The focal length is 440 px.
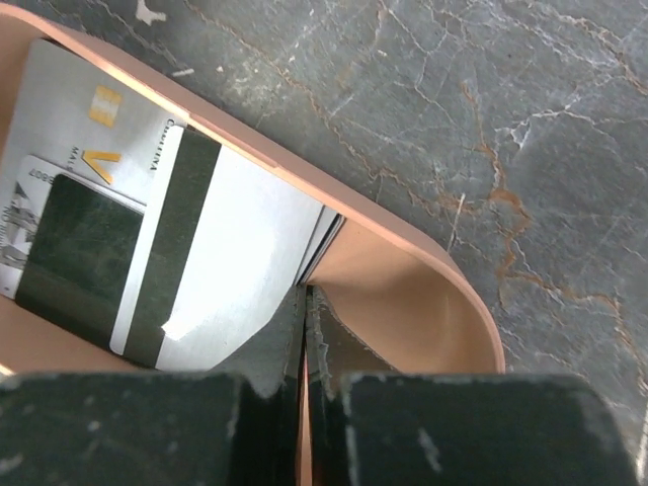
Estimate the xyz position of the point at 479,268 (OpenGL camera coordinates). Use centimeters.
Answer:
(5.2, -0.9, -14.9)

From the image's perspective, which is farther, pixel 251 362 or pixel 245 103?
pixel 245 103

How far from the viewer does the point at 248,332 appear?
152 mm

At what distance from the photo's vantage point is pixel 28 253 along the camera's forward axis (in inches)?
5.85

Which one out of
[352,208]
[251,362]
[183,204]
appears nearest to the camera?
[251,362]

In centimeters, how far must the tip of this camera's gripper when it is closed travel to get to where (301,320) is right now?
4.1

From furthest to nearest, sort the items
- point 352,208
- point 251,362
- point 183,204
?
point 183,204, point 352,208, point 251,362

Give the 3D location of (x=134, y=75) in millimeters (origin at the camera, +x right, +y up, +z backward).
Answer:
(-49, 44, -112)

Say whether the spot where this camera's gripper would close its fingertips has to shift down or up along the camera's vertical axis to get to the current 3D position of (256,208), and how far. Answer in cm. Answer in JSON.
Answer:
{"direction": "up", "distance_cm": 2.8}

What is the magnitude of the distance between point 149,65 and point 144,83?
0.047 metres

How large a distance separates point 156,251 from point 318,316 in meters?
0.068

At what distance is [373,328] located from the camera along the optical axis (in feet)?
0.497

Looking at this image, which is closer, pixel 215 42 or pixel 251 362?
pixel 251 362

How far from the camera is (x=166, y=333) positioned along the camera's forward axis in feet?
0.502

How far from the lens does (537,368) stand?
0.506 ft

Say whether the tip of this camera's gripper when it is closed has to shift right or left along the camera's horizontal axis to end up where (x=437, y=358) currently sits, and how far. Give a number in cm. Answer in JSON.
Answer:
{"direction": "right", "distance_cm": 4.6}

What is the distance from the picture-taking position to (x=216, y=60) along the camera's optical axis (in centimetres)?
14.5

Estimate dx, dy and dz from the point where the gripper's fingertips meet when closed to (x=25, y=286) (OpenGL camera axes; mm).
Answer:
(-100, 2, -2)

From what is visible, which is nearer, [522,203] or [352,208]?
[352,208]

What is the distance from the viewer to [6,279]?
15.1 cm

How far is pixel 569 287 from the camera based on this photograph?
0.147 meters

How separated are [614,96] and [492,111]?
0.035 meters

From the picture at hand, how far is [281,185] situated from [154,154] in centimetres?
4.2

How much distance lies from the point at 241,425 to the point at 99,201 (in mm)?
131

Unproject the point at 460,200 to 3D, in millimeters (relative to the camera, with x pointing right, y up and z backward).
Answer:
(45, 14, -145)

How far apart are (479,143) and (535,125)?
17 millimetres

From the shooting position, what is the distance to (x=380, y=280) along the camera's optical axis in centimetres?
14.7
